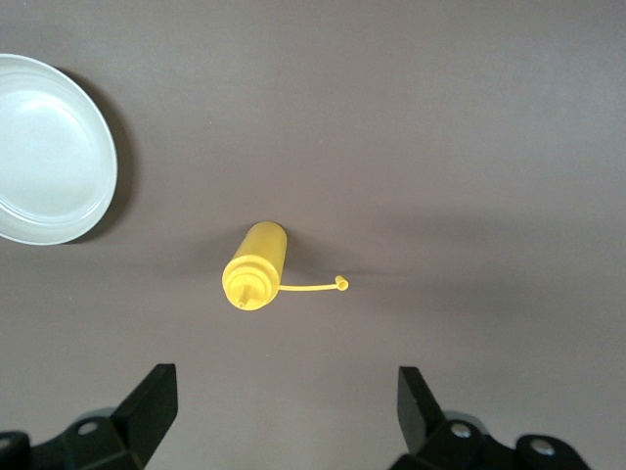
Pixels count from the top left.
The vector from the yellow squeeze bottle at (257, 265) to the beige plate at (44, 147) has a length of 11.9 in.
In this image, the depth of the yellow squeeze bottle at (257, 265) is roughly 12.1 in.
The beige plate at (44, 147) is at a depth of 16.4 in.
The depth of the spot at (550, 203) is 16.9 in.
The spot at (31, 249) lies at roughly 17.9 in from the camera.
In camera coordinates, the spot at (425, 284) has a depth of 18.0 in.
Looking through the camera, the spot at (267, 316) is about 18.6 in away.
